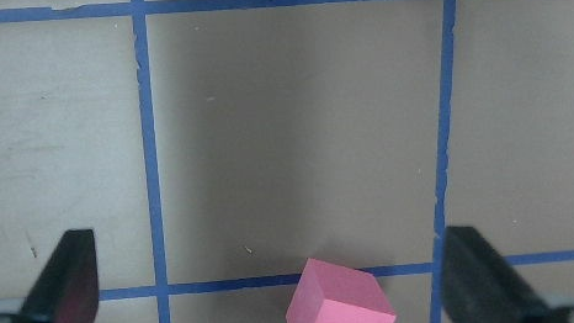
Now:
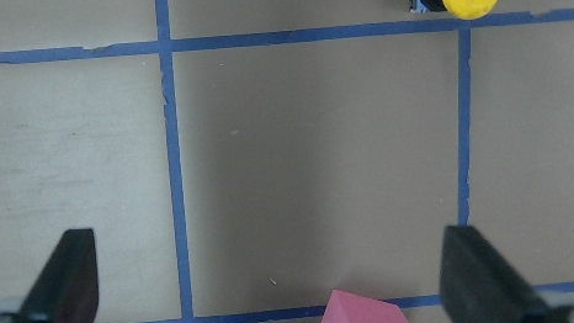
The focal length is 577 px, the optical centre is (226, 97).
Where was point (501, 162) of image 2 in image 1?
[482, 133]
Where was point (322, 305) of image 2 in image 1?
[296, 273]
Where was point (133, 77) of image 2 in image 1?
[105, 40]
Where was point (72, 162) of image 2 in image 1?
[41, 127]
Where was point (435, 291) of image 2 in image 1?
[411, 261]
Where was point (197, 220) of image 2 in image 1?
[171, 187]
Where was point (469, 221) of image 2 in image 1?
[447, 191]
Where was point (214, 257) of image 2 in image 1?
[189, 225]
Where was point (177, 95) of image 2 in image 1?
[151, 60]
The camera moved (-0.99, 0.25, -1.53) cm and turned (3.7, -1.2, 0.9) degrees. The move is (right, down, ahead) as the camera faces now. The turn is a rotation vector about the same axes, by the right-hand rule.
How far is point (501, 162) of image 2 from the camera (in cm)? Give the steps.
In image 1: (482, 133)
Lens distortion: small
Corrected for the turn = (482, 133) rotated by (-3.7, 1.2, -0.9) degrees = (499, 167)
Shift in y = 167 - 162 = 5 px, too small to triangulate
Estimated depth ≈ 48.1 cm
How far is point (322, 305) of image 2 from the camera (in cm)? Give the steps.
In image 1: (296, 273)
Lens distortion: small
Corrected for the turn = (296, 273) rotated by (-3.7, 1.2, -0.9) degrees = (313, 314)
Shift in x = 313 - 322 = -9 px, too small to triangulate
Estimated depth ≈ 49.7 cm
